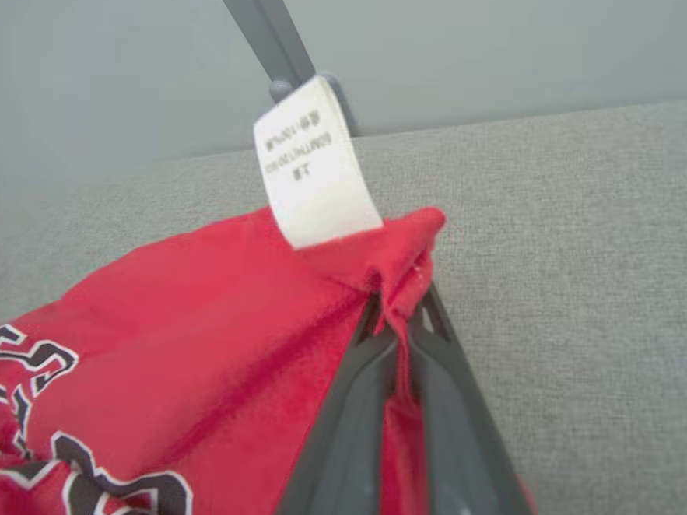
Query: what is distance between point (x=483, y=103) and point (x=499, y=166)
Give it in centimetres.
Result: It's about 34.8 centimetres.
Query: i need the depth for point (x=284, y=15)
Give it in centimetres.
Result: Around 47.3 centimetres.
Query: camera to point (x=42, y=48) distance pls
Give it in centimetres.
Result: 58.9 centimetres.
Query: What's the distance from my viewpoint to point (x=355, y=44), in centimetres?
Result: Roughly 48.4 centimetres.
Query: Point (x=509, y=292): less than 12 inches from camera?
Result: yep
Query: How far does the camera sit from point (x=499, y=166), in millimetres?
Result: Its depth is about 224 millimetres.
